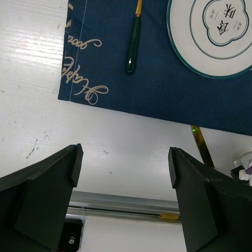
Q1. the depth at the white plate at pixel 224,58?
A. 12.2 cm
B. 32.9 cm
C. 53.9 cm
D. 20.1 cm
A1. B.

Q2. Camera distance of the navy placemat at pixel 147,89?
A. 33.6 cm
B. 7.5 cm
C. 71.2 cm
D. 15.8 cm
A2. A.

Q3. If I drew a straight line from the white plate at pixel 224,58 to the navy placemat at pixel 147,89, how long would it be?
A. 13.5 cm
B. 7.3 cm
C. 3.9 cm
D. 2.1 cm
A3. A.

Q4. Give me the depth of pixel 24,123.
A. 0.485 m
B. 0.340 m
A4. B.

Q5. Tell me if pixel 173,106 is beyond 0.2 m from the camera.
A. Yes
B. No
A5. A.

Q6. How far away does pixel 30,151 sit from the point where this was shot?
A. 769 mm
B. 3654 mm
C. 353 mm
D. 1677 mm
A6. C.

